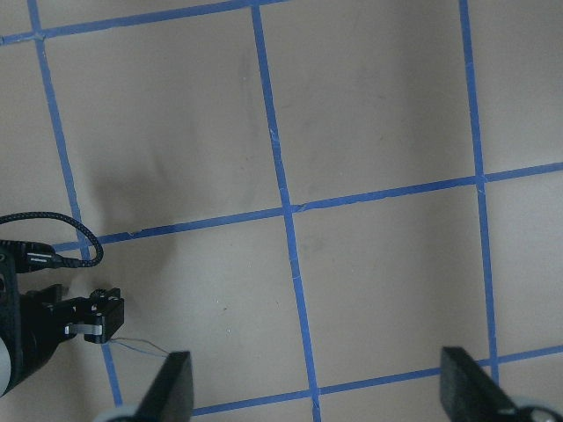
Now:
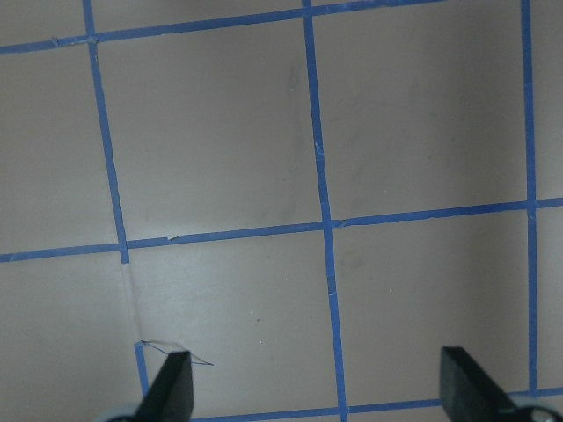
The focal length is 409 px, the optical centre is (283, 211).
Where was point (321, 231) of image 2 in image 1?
[281, 217]
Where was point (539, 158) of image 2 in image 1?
[484, 134]
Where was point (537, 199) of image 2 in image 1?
[485, 173]
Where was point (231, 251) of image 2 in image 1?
[194, 241]
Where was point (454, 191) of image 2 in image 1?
[406, 170]
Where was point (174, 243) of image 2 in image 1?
[135, 238]
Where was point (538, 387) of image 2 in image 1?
[498, 354]
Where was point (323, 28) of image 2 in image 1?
[270, 17]
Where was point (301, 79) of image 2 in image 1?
[252, 68]
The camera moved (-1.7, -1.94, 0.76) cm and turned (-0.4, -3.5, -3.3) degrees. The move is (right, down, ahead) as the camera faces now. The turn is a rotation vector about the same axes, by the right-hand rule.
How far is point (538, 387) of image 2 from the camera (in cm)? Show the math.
In image 1: (498, 354)
Lens distortion: small
With the camera's turn undone = (498, 354) rotated by (0.4, 3.5, 3.3) degrees = (521, 369)
Parallax in y = 369 - 387 = -18 px
Pixels from centre = 369 - 211 = 158 px
Depth = (focal length · move down - pixels from centre · move ahead) / parallax = (409 · (-1.94) - 158 · 0.76) / (-18) = (-793.46 - 120.08) / (-18) = -913.54 / (-18) = 50.8 cm
